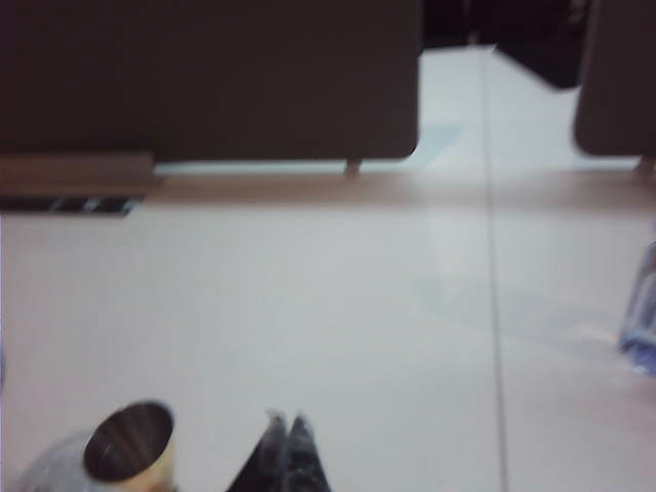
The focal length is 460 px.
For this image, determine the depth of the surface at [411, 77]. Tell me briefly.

Estimated at 61 cm.

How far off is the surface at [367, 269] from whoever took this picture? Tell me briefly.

Roughly 52 cm.

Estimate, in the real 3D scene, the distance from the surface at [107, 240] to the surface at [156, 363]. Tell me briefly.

Roughly 28 cm in a straight line.

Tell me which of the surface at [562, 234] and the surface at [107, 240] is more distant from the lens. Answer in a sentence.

I'd go with the surface at [107, 240].

